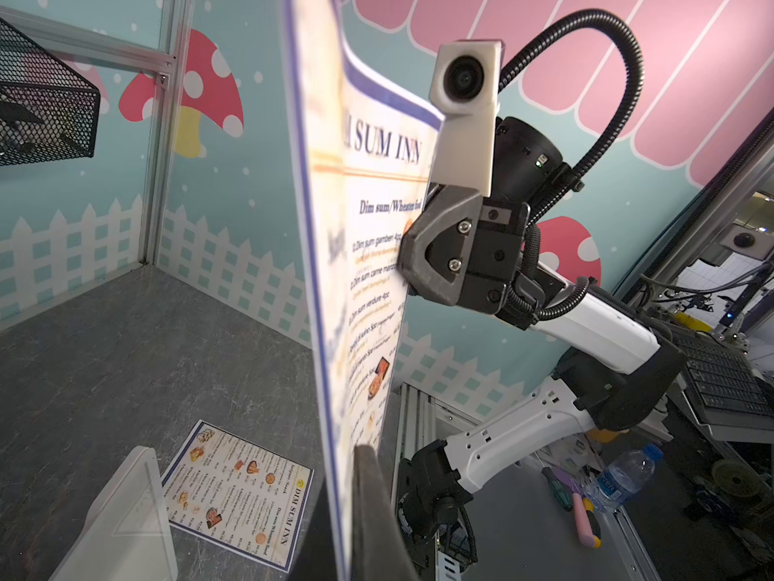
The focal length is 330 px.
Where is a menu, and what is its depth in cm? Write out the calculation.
Location: (236, 491)
Opposite edges: (169, 466), (300, 520)
Apparent size = √((300 - 169)² + (520 - 466)²) = 142 px
True size ≈ 20.6 cm
Depth = focal length × true size / apparent size = 330 × 20.6 / 142 = 47.9 cm
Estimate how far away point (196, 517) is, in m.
0.443
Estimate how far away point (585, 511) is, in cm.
67.5
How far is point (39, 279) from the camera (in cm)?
61.9
